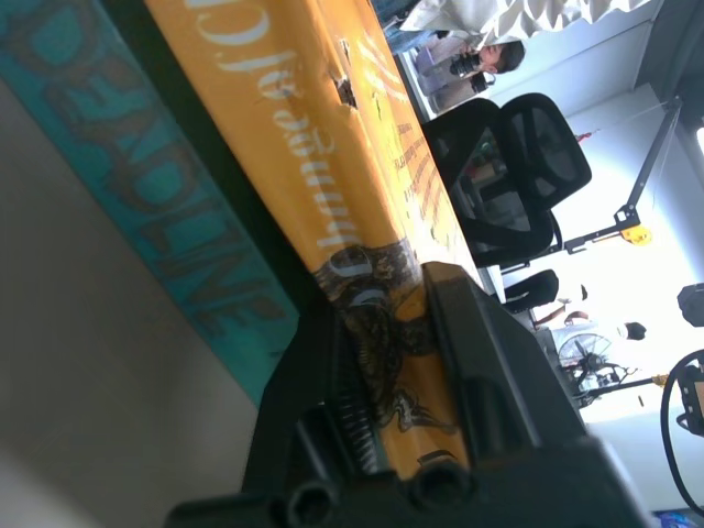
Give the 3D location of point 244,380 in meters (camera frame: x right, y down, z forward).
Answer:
(-0.034, 0.036, 0.136)

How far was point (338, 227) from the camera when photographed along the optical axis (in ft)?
0.24

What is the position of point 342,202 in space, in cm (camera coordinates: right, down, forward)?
(-0.2, -1.1, 7.3)

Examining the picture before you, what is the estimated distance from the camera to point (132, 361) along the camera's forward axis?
0.10 m

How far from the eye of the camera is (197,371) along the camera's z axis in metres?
0.12

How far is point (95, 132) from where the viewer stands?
0.10 meters

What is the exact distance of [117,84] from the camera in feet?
0.29

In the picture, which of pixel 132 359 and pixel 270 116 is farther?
pixel 132 359

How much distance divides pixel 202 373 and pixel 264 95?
0.276 ft

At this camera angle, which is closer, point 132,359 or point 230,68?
point 230,68

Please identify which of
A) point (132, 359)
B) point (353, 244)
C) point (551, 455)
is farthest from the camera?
point (132, 359)

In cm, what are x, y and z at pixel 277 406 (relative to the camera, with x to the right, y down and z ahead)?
(-1.2, 2.3, 7.0)

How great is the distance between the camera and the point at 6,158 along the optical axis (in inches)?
3.31

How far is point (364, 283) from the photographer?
0.257 feet

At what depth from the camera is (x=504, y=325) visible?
0.07m

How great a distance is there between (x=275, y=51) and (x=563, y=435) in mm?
72

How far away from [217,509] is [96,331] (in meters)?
0.06

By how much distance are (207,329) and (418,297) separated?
71 millimetres

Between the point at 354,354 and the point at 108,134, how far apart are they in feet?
0.24

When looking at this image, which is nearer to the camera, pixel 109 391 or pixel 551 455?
pixel 551 455

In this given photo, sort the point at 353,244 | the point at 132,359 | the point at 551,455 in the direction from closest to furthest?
the point at 551,455
the point at 353,244
the point at 132,359

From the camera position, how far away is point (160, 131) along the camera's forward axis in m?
0.09

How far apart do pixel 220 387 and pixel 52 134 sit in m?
0.08
